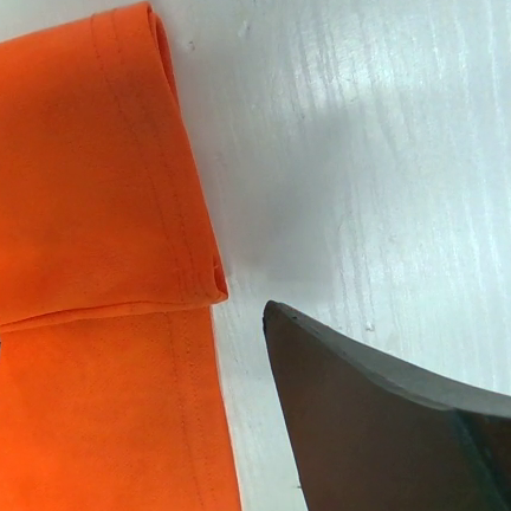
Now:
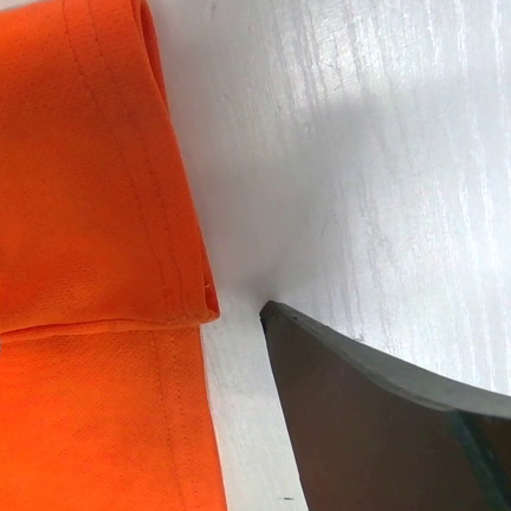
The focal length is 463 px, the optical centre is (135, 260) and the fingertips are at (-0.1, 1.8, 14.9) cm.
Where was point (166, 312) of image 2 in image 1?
[179, 293]
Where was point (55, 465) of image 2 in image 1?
[75, 449]
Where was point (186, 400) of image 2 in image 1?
[198, 381]
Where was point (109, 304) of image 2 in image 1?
[128, 288]
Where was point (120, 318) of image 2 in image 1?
[137, 301]
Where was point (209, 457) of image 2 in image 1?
[221, 438]
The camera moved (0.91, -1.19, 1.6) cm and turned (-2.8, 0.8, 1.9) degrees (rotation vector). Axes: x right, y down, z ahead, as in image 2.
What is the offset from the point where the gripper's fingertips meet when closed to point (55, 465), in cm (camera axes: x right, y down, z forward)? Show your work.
In image 1: (75, 449)
Lens distortion: small
Corrected for the turn = (75, 449) rotated by (2.8, -0.8, -1.9) degrees = (75, 425)
Shift in y = 425 - 465 = -40 px
Pixels from centre = 425 - 260 = 165 px
Depth = (focal length × move down - pixels from centre × move ahead) / shift = (463 × (-1.19) - 165 × 1.6) / (-40) = (-550.97 - 264) / (-40) = -814.97 / (-40) = 20.4 cm
Right of the camera = (x - centre x) × depth / focal length = (55 - 135) × 20.4 / 463 = -3.5 cm
Down from the camera = (y - centre y) × depth / focal length = (465 - 260) × 20.4 / 463 = 9.0 cm
From the fingertips = (right, down, depth) - fingertips = (-3.5, 9.0, 20.4) - (-0.1, 1.8, 14.9) = (-3.4, 7.2, 5.5) cm
Would the fingertips close on that exact spot? no
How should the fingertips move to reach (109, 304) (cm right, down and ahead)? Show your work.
In image 1: (128, 288)
Lens distortion: small
Corrected for the turn = (128, 288) rotated by (2.8, -0.8, -1.9) degrees = (122, 266)
Shift in y = 266 - 304 = -38 px
Pixels from centre = 266 - 260 = 6 px
Depth = (focal length × move down - pixels from centre × move ahead) / shift = (463 × (-1.19) - 6 × 1.6) / (-38) = (-550.97 - 9.6) / (-38) = -560.57 / (-38) = 14.8 cm
Right of the camera = (x - centre x) × depth / focal length = (109 - 135) × 14.8 / 463 = -0.8 cm
Down from the camera = (y - centre y) × depth / focal length = (304 - 260) × 14.8 / 463 = 1.4 cm
From the fingertips = (right, down, depth) - fingertips = (-0.8, 1.4, 14.8) - (-0.1, 1.8, 14.9) = (-0.7, -0.4, -0.1) cm
Would the fingertips close on that exact spot? yes
